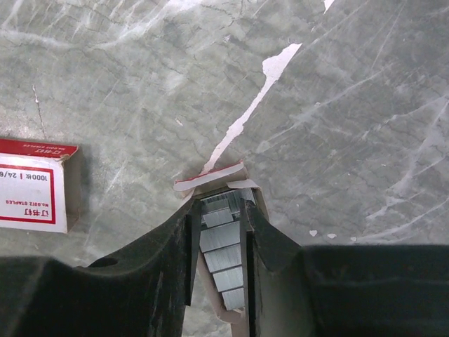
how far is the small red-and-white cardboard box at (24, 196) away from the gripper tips 4 inches
